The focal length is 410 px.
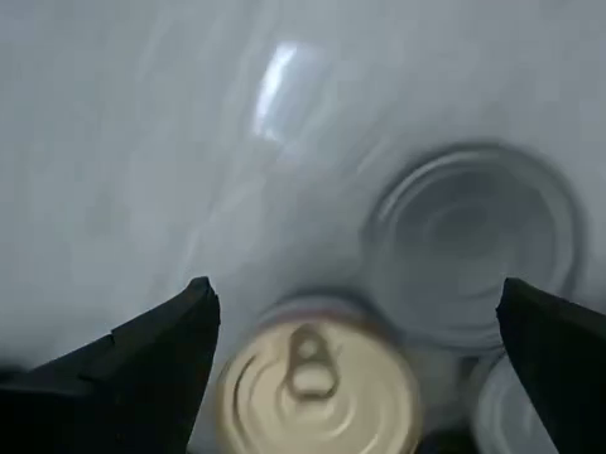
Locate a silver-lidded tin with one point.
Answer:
[475, 240]

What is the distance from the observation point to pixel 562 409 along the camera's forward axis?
3.10 inches

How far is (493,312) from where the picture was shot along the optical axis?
0.16 meters

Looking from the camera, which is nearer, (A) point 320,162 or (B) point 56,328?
(A) point 320,162

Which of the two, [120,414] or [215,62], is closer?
[120,414]

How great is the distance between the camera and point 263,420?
170 mm

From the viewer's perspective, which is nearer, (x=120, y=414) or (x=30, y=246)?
(x=120, y=414)

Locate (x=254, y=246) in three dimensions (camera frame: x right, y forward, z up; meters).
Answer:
(-0.024, 0.202, -0.010)

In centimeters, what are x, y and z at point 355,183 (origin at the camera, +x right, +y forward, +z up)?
(2.5, 19.0, 2.0)

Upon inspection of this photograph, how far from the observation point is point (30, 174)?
209 mm

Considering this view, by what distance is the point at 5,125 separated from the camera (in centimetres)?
20.5

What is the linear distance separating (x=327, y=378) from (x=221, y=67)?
144 mm

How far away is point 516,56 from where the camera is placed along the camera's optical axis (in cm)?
17.1

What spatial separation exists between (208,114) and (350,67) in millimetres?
68

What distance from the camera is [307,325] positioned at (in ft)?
0.53

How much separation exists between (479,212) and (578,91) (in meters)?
0.07

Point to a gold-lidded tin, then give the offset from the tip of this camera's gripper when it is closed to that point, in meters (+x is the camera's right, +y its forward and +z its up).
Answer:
(317, 394), offset (-0.009, 0.057, -0.048)

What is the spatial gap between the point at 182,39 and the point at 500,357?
0.643 feet

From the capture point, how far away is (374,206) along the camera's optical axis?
19.1 centimetres
